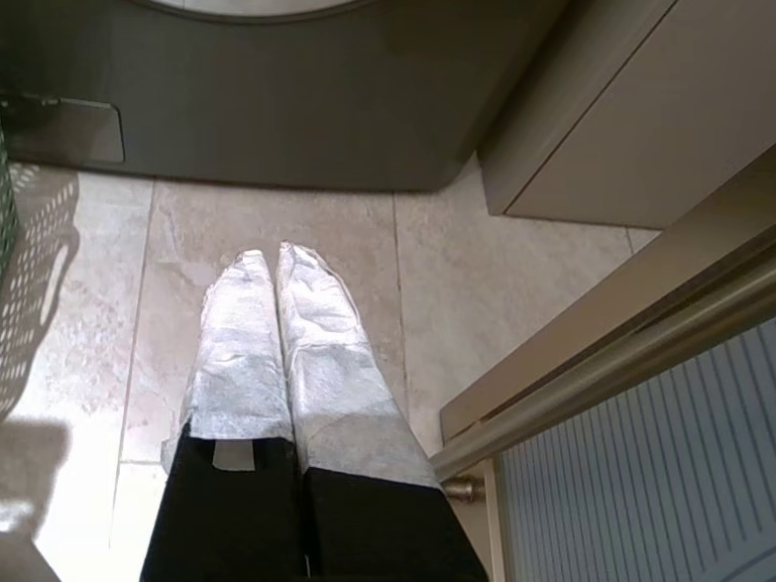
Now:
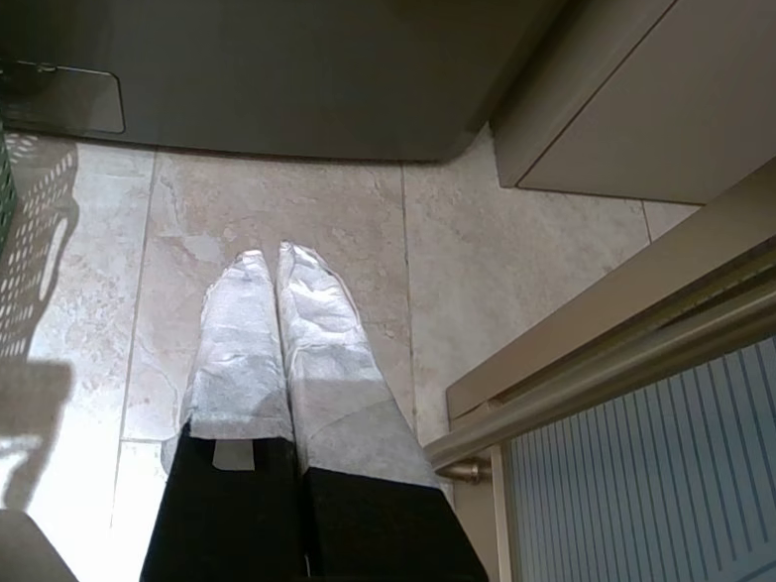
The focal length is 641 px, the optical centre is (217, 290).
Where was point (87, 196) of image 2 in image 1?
[88, 224]
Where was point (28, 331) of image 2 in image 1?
[28, 355]
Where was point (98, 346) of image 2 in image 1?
[97, 369]
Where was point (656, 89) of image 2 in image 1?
[634, 120]
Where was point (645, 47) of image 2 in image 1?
[621, 79]
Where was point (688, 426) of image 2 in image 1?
[667, 435]
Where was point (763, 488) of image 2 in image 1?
[738, 491]
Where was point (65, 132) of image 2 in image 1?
[67, 162]
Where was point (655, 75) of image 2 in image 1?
[632, 107]
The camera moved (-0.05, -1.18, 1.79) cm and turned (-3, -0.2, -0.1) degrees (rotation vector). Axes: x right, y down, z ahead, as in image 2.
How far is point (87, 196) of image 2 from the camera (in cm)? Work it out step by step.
Match in image 1: (88, 224)
Lens distortion: small
Without the rotation = (88, 224) rotated by (3, 0.2, 0.1) degrees = (90, 190)
Parallax in y = 190 - 196 = -6 px, too small to triangulate
Depth by eye: about 81.3 cm
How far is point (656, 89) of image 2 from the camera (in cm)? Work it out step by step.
Match in image 1: (634, 120)
Lens distortion: too large to triangulate
Depth by eye: about 65.2 cm
